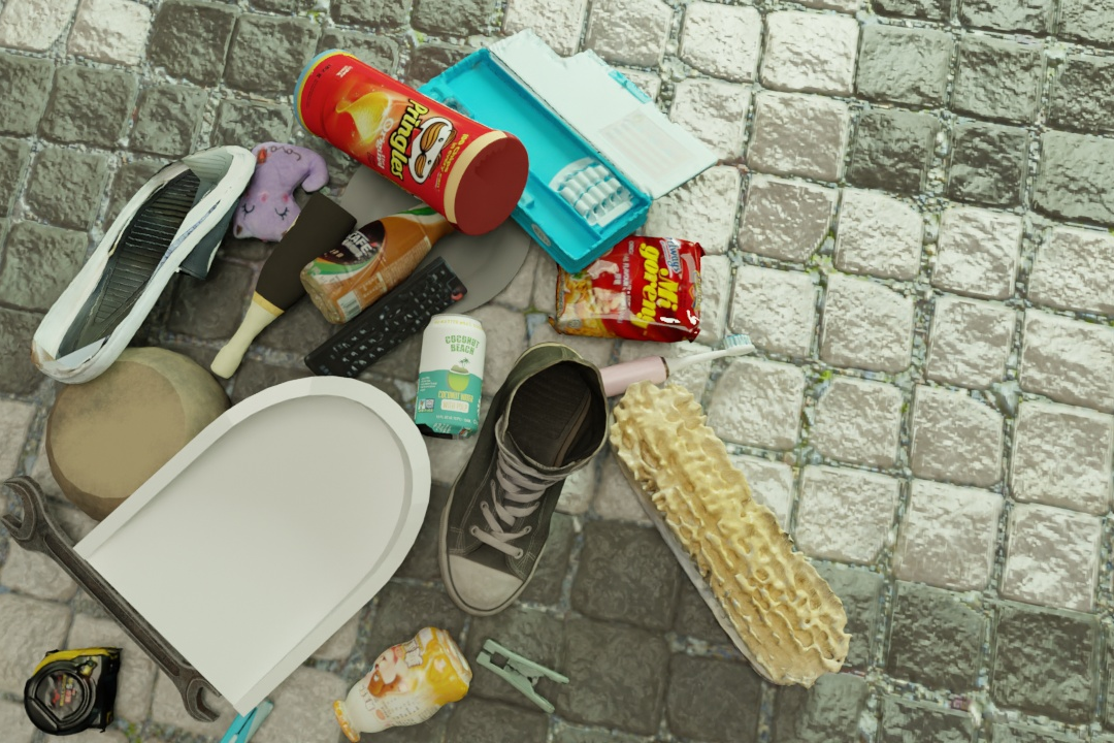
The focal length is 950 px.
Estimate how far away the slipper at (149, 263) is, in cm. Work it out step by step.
Edge pixels: (233, 146), (61, 383)
Actual size across the line of sight ≈ 25.8 cm
Apparent size = √((233 - 61)² + (383 - 146)²) = 293 px
Distance = focal length · actual size / apparent size = 950 · 25.8 / 293 = 83.7 cm
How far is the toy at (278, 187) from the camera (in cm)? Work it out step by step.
Edge pixels: (294, 145), (268, 241)
Actual size across the line of sight ≈ 9.2 cm
Apparent size = √((294 - 268)² + (241 - 145)²) = 99 px
Distance = focal length · actual size / apparent size = 950 · 9.2 / 99 = 88.3 cm
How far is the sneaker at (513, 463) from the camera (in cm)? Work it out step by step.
Edge pixels: (582, 357), (451, 600)
Actual size across the line of sight ≈ 21.7 cm
Apparent size = √((582 - 451)² + (600 - 357)²) = 276 px
Distance = focal length · actual size / apparent size = 950 · 21.7 / 276 = 74.7 cm
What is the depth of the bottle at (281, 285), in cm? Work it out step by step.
Edge pixels: (338, 203), (217, 376)
Actual size across the line of sight ≈ 18.7 cm
Apparent size = √((338 - 217)² + (376 - 203)²) = 211 px
Distance = focal length · actual size / apparent size = 950 · 18.7 / 211 = 84.2 cm
